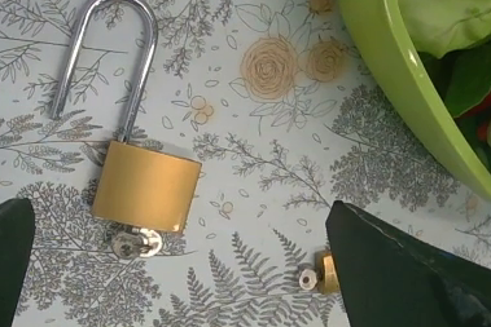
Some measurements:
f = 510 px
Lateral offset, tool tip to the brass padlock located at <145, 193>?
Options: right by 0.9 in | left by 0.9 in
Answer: left by 0.9 in
